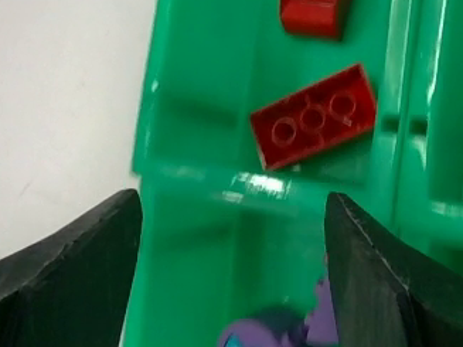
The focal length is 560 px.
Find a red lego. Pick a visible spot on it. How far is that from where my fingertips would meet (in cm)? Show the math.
Where the fingertips would meet: at (230, 203), depth ≈ 14.9 cm
Red lego: at (329, 112), depth ≈ 26.6 cm
Forward = object depth − fingertip depth = 26.6 − 14.9 = 11.7 cm
Right of the fingertips ≈ 4.3 cm
Down from the fingertips ≈ -2.9 cm
Total distance = √(forward² + right² + down²) = √(11.7² + 4.3² + (-2.9)²) = 12.8 cm
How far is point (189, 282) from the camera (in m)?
0.281
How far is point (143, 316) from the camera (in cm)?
25.4
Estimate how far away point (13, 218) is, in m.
0.414
